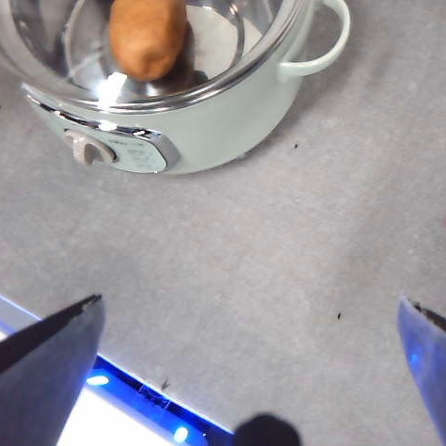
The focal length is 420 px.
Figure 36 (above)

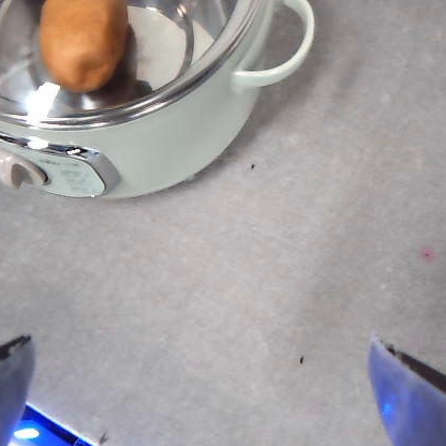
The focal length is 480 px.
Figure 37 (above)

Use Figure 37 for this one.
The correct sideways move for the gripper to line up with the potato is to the left.
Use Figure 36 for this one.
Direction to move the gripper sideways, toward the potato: left.
